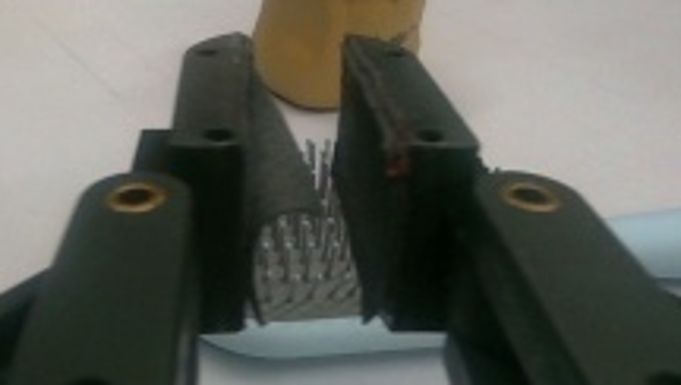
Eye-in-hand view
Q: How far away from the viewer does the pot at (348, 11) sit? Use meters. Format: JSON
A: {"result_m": 0.298}
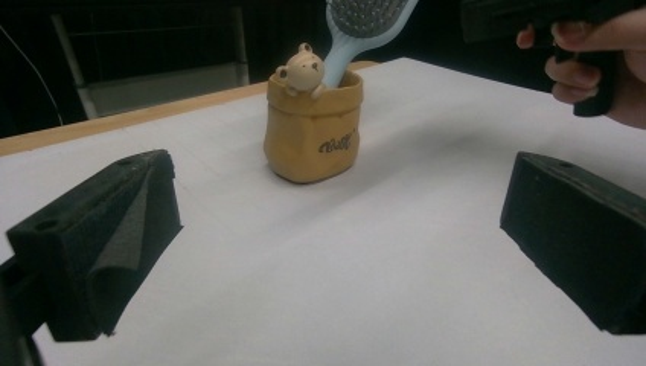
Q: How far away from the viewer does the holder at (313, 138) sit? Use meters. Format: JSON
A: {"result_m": 0.251}
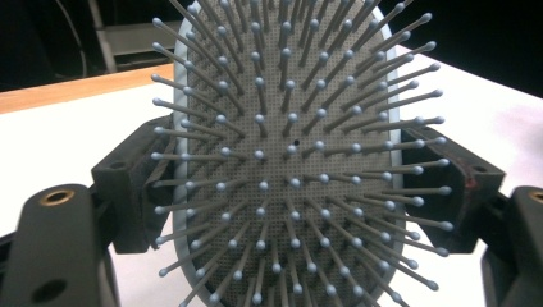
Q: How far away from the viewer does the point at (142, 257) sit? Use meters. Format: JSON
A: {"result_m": 0.189}
